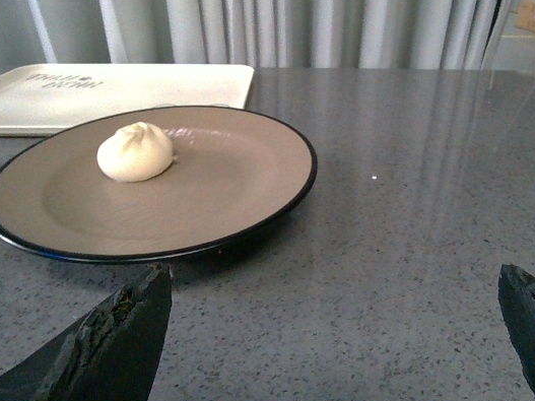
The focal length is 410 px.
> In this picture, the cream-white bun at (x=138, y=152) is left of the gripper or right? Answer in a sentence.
Compared with the jaws, the cream-white bun at (x=138, y=152) is off to the left.
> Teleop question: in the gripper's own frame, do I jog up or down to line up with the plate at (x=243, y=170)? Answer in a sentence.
In the end effector's frame, the vertical direction toward the plate at (x=243, y=170) is down.
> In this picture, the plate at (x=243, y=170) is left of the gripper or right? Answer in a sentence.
Compared with the jaws, the plate at (x=243, y=170) is off to the left.
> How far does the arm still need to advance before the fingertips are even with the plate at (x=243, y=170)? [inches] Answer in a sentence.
The forward distance from the fingertips along the gripper's pointing direction to the plate at (x=243, y=170) is 8.6 inches.
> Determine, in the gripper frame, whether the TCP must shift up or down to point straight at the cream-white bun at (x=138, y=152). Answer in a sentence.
In the gripper's frame, pointing straight at the cream-white bun at (x=138, y=152) requires the gripper to move down.
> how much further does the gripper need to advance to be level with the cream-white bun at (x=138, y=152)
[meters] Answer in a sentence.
To be level with the cream-white bun at (x=138, y=152), the gripper must still advance 0.199 meters.
